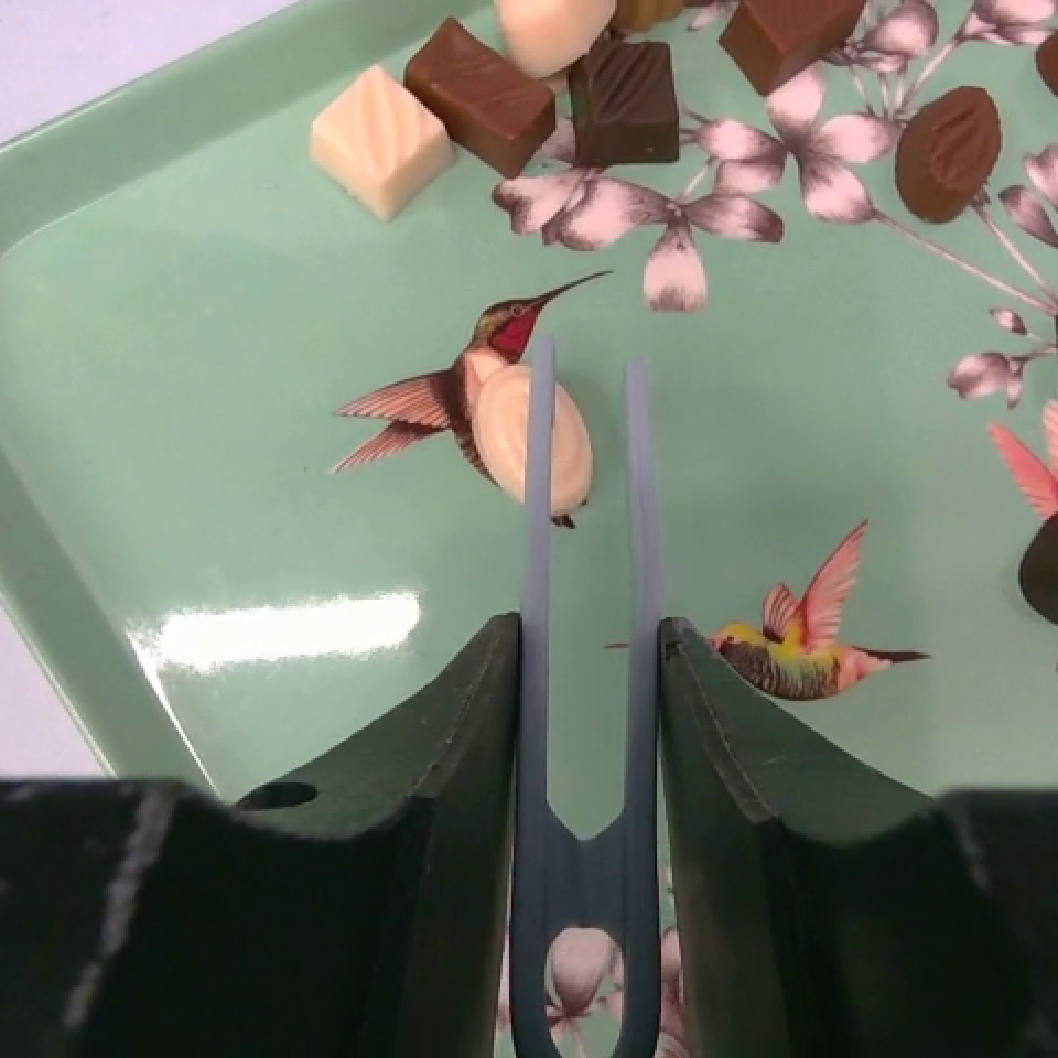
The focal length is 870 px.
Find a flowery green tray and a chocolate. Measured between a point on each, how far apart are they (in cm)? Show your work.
Flowery green tray: pixel (137, 307), depth ≈ 20.8 cm
Chocolate: pixel (494, 111), depth ≈ 21.2 cm
Difference across the image ≈ 9.9 cm
Depth difference = 21.2 - 20.8 = 0.4 cm
Total distance = sqrt(difference across the image^2 + depth difference^2) = sqrt(9.9^2 + 0.4^2) = 9.9 cm
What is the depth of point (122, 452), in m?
0.204
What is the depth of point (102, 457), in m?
0.203
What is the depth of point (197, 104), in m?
0.206
